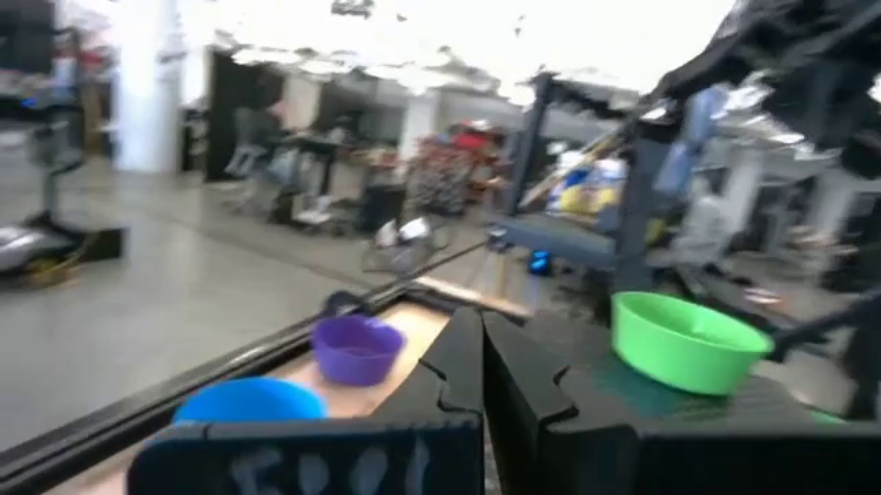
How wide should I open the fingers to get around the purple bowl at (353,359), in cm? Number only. 9.6
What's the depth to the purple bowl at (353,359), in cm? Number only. 45.8
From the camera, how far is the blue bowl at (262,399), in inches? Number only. 15.9
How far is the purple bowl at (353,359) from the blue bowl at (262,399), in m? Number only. 0.093
